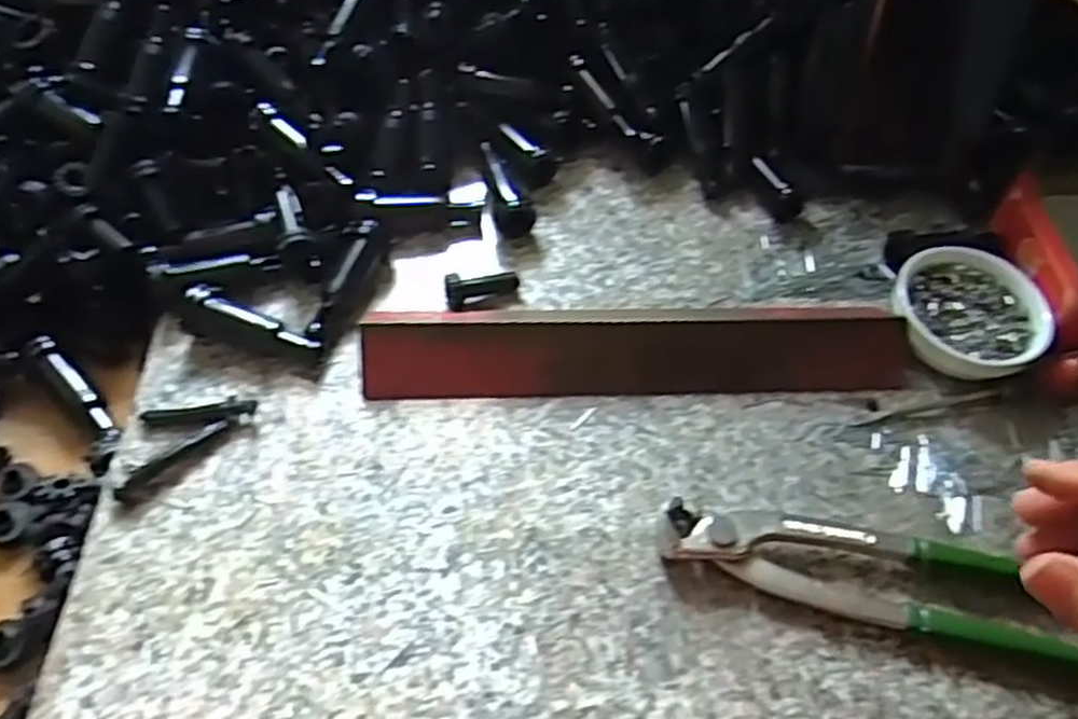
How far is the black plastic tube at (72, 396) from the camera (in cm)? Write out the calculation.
Opposite edges: (31, 340), (118, 438)
Actual size ~ 6.2 cm
Size in pixels = sqrt((118 - 31)**2 + (438 - 340)**2) = 131 px
Focal length ~ 830 px
Distance from the camera = focal length * actual size / size in pixels = 830 * 6.2 / 131 = 39.3 cm
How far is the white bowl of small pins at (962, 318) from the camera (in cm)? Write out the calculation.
Opposite edges: (893, 310), (1051, 310)
Actual size ~ 7.9 cm
Size in pixels = 1051 - 893 = 158 px
Distance from the camera = focal length * actual size / size in pixels = 830 * 7.9 / 158 = 41.5 cm
